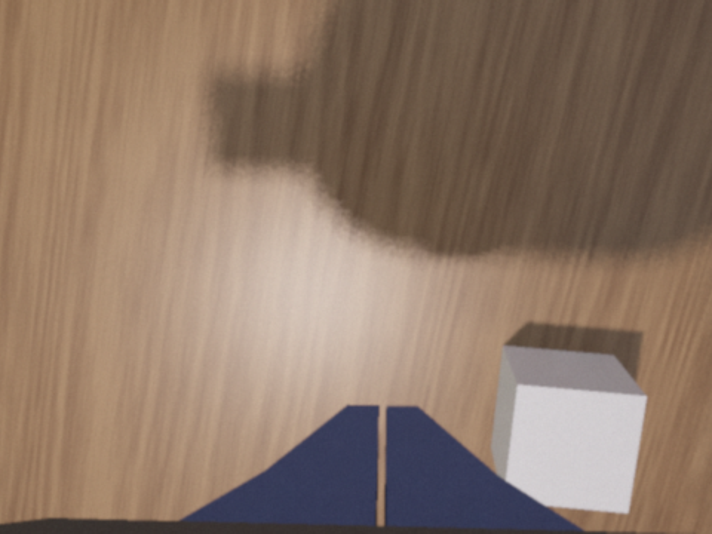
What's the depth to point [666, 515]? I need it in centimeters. ~22.2 centimetres
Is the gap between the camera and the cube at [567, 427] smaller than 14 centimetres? no
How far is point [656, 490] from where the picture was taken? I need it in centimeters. ~22.1 centimetres
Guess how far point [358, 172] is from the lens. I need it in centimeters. ~20.8 centimetres
